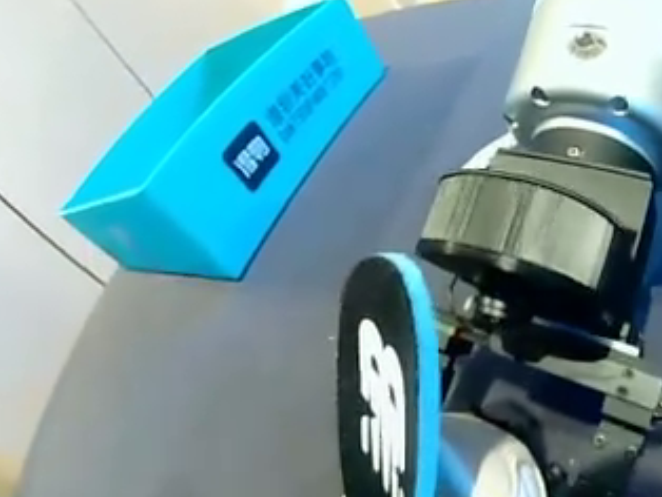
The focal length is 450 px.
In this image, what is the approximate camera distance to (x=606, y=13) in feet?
0.494

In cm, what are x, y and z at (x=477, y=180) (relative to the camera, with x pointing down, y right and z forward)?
(-2.1, 4.2, 12.5)

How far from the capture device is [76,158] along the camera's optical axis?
1.634 m

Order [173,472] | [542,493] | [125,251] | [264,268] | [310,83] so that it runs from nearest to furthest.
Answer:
[542,493] → [173,472] → [264,268] → [310,83] → [125,251]

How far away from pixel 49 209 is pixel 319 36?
152.1 cm

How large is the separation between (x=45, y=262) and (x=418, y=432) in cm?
184.6

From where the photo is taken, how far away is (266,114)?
1.489ft

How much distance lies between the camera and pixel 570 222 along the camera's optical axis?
10.9cm

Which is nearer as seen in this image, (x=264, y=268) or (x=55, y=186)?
(x=264, y=268)

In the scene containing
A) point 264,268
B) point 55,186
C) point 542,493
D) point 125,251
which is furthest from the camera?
point 55,186

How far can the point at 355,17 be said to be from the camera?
1.787 feet

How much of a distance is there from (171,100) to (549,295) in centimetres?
69.0

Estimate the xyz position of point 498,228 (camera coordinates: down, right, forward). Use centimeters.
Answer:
(-0.7, 4.5, 11.6)

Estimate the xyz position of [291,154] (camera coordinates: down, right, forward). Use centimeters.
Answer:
(-10.4, -4.5, 48.5)

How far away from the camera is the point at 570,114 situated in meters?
0.162

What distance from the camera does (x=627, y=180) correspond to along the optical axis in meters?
0.139

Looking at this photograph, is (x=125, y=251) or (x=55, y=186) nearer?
(x=125, y=251)

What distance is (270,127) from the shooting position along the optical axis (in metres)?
0.460

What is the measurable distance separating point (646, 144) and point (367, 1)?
6.319 ft

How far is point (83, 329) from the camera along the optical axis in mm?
603

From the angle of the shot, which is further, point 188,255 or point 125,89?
point 125,89

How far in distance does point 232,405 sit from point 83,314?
5.366ft

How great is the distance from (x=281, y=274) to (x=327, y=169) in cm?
14.4
